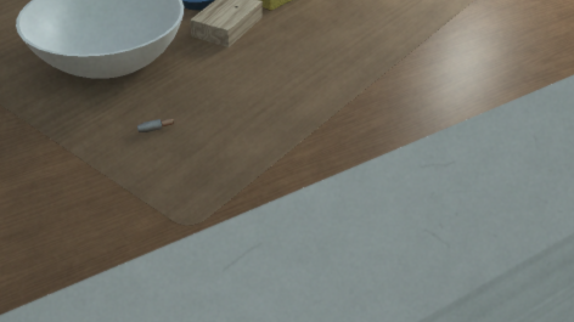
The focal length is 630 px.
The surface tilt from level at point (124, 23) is 40°.
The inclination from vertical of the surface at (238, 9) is 90°.
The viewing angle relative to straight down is 48°.
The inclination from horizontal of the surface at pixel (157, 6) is 59°.
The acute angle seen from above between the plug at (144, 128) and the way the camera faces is 67°.
